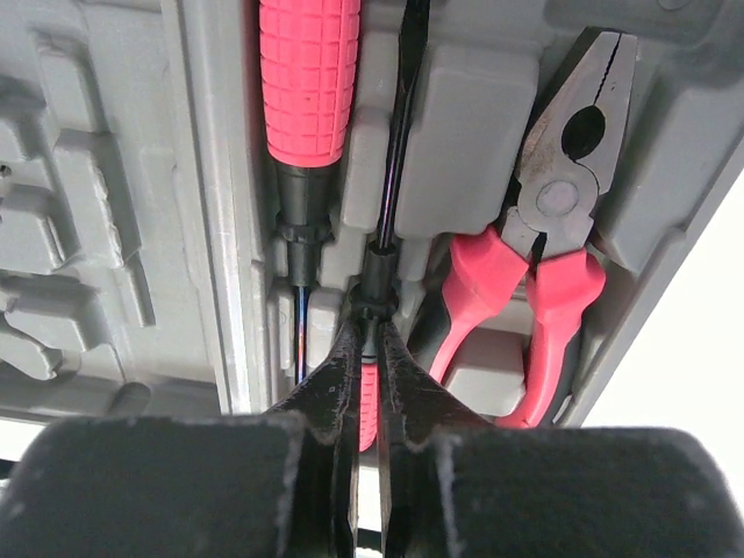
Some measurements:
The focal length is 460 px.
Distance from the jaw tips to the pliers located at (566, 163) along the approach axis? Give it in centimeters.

1.0 cm

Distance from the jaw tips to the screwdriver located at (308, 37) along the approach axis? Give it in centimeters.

1.8 cm

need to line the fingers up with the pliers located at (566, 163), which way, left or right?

right

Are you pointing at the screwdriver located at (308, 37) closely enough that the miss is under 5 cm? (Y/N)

N

